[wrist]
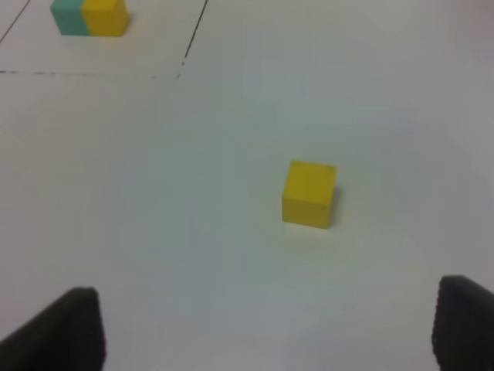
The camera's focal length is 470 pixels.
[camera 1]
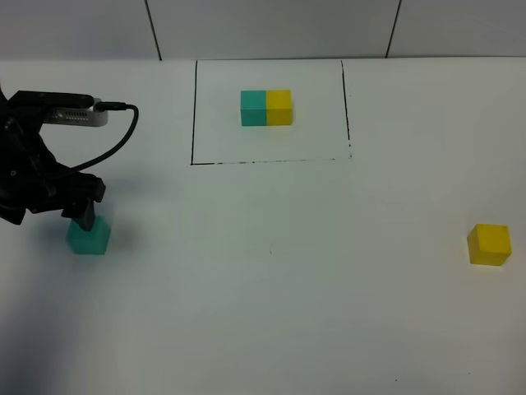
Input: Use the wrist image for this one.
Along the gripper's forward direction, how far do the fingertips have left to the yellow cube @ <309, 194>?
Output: Along the gripper's pointing direction, the yellow cube @ <309, 194> lies ahead of the fingertips by 254 mm.
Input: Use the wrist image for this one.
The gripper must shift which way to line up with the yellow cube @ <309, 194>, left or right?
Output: To line up with the yellow cube @ <309, 194>, the gripper must shift right.
